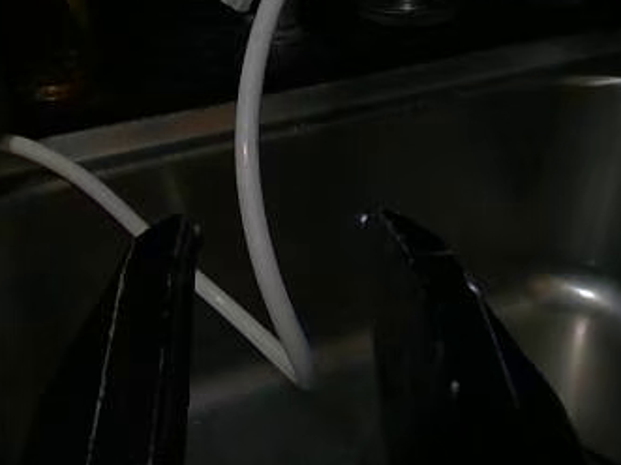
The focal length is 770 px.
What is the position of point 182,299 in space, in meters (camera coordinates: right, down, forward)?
(-0.015, 0.007, 0.088)

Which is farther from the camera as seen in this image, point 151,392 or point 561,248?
point 561,248

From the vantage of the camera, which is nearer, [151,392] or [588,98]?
[151,392]

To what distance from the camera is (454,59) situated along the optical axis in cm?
49.2

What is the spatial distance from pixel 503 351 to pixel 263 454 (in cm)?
42.1

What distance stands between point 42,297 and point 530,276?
0.342 m

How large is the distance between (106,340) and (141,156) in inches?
13.68

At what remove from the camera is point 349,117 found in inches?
17.89

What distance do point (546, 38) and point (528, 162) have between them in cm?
8.2

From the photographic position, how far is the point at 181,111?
0.425 m

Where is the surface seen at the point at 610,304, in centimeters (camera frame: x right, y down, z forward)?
(20.7, 4.8, 56.9)

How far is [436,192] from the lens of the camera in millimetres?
504

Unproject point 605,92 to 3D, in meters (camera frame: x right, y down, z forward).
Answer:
(0.190, -0.092, 0.515)

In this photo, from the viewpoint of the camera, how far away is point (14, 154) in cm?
39.4

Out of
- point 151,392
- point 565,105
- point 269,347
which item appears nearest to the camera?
point 151,392

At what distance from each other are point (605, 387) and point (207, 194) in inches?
11.36

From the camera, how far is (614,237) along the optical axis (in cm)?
55.6

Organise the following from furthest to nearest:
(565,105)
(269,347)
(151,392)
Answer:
(565,105)
(269,347)
(151,392)

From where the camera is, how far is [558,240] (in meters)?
0.565

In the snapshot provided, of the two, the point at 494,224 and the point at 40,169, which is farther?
the point at 494,224

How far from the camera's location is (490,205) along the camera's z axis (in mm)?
529

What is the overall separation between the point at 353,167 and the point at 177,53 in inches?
5.19

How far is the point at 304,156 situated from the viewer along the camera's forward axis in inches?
17.72
